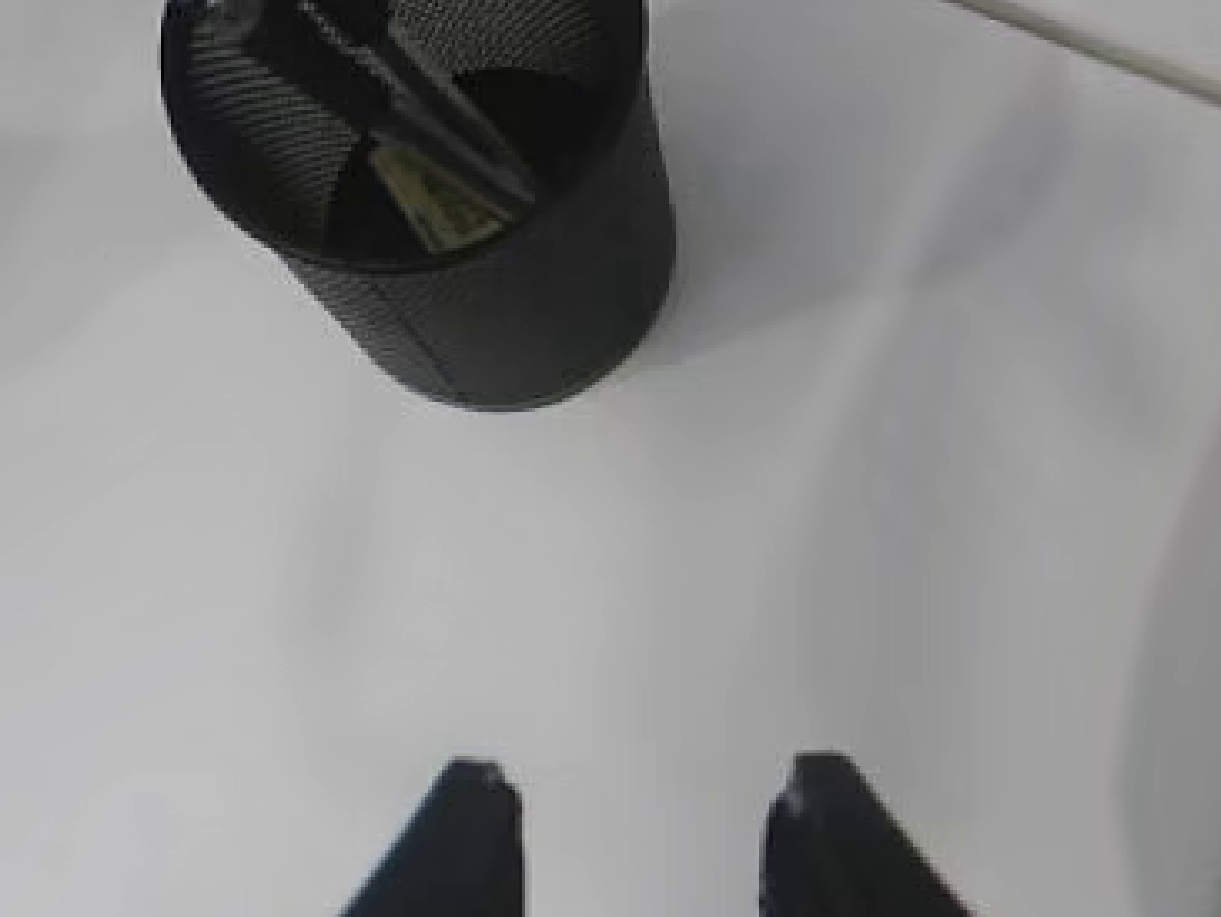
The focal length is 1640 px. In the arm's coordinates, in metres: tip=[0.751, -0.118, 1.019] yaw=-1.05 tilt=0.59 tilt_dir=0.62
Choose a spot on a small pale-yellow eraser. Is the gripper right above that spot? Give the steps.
Small pale-yellow eraser: at (449, 212)
Going straight down, the gripper lands at: (687, 749)
Error right in the picture: about -0.050 m
Error up in the picture: about 0.118 m
Picture right, in the arm's axes = (cos(yaw), sin(yaw)) = (cos(-1.05), sin(-1.05)) = (0.498, -0.867)
Picture up, in the arm's axes = (-sin(yaw), cos(yaw)) = (0.867, 0.498)
Move = error right * picture right + error up * picture up = -0.050 * (0.498, -0.867) + 0.118 * (0.867, 0.498) = (0.077, 0.102) m
Goal = tip + move = (0.751, -0.118) + (0.077, 0.102) = (0.828, -0.016) m
Length of the move = sqrt(0.077^2 + 0.102^2) = 0.128 m
Lined up (within 0.02 m)? 0.128 >= 0.02, so no
